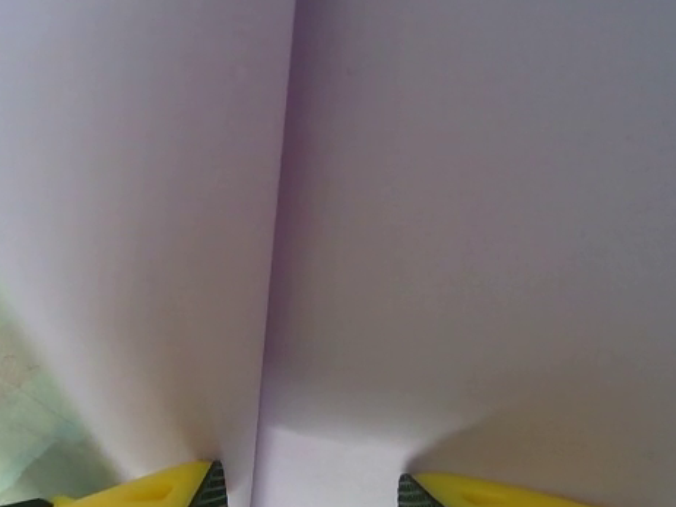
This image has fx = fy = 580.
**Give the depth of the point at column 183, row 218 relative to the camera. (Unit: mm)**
86 mm

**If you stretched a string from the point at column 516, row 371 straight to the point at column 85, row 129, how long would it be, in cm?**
7.2 cm

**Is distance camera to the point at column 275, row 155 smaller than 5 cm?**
nope

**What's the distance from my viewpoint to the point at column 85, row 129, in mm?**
88 mm

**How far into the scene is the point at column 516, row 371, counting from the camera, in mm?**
69 mm

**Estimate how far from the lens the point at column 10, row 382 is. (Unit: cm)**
15.1 cm

